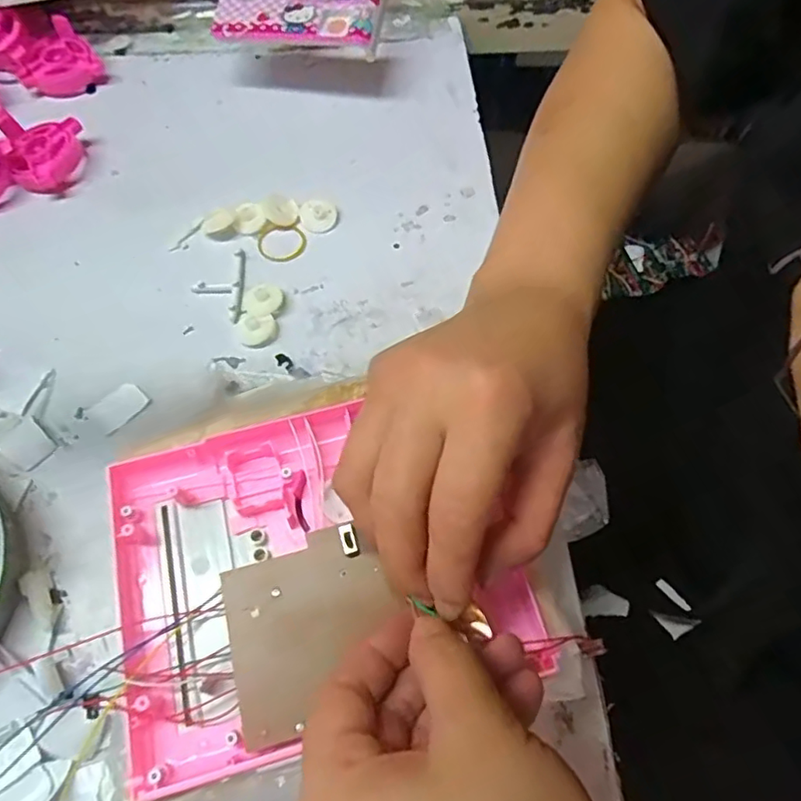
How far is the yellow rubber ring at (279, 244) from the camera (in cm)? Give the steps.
Edges: (257, 244), (307, 244)
Physical size ≈ 3.1 cm
Apparent size = 307 - 257 = 50 px
Focal length ≈ 600 px
Distance = focal length · physical size / apparent size = 600 · 3.1 / 50 = 37.2 cm
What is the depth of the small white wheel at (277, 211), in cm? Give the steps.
Edges: (261, 208), (298, 208)
Physical size ≈ 2.3 cm
Apparent size = 298 - 261 = 37 px
Distance = focal length · physical size / apparent size = 600 · 2.3 / 37 = 37.3 cm
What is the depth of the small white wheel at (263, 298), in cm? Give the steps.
Edges: (243, 300), (284, 300)
Physical size ≈ 2.4 cm
Apparent size = 284 - 243 = 41 px
Distance = focal length · physical size / apparent size = 600 · 2.4 / 41 = 35.1 cm
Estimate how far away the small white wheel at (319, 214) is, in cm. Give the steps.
Edges: (299, 216), (339, 216)
Physical size ≈ 2.5 cm
Apparent size = 339 - 299 = 40 px
Distance = focal length · physical size / apparent size = 600 · 2.5 / 40 = 37.5 cm
